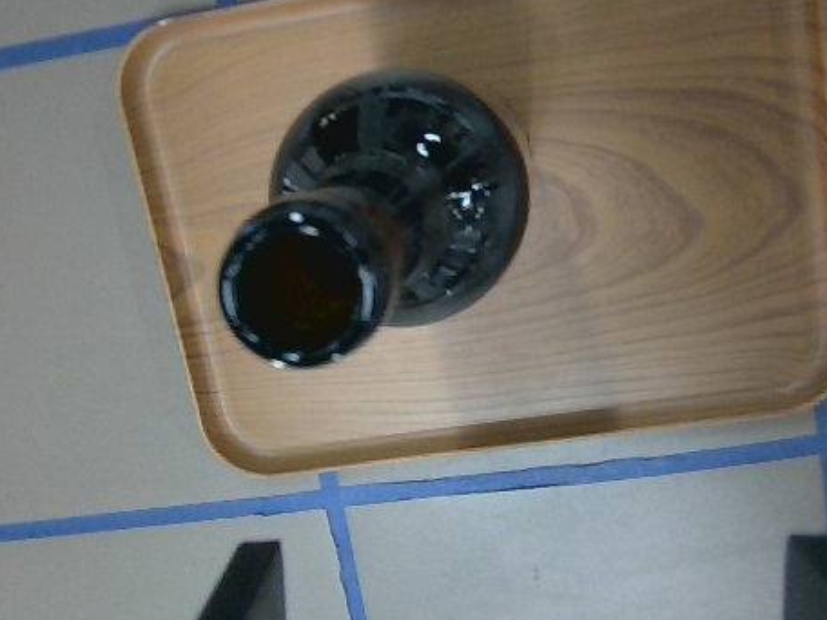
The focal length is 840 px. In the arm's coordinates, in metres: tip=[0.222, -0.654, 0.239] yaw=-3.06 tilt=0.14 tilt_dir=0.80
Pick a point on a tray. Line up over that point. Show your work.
Tray: pixel (670, 290)
Where the gripper would land: (544, 282)
Offset right in the picture ≈ 0.057 m
Offset up in the picture ≈ -0.003 m
Picture right, in the arm's axes = (cos(yaw), sin(yaw)) = (cos(-3.06), sin(-3.06)) = (-0.997, -0.082)
Picture up, in the arm's axes = (-sin(yaw), cos(yaw)) = (0.082, -0.997)
Move = offset right * picture right + offset up * picture up = 0.057 * (-0.997, -0.082) + (-0.003) * (0.082, -0.997) = (-0.057, -0.002) m
Goal = tip + move = (0.222, -0.654) + (-0.057, -0.002) = (0.165, -0.656) m
Distance to move = sqrt((-0.057)^2 + (-0.002)^2) = 0.057 m
Already lined up (within 0.02 m)? 0.057 >= 0.02, so no
